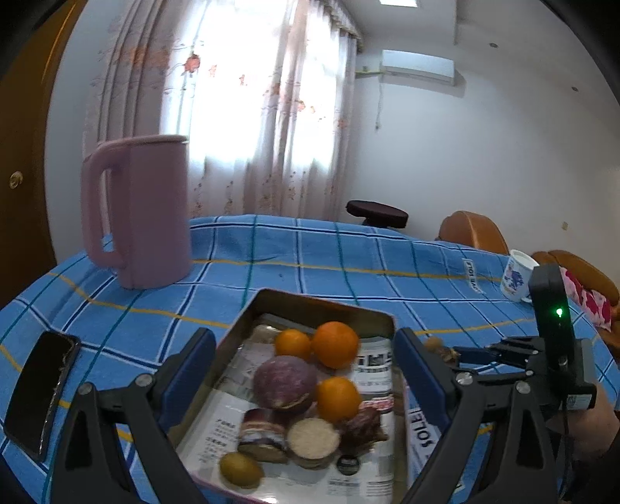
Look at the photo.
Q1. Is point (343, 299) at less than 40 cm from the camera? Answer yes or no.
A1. yes

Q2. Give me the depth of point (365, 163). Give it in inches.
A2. Roughly 94.2 in from the viewpoint.

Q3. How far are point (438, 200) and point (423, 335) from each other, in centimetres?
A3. Around 242.8 cm.

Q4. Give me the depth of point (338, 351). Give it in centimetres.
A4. Roughly 20.0 cm.

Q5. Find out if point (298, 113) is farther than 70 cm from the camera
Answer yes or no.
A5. yes

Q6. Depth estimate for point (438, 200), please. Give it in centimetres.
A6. That's 217.0 cm.

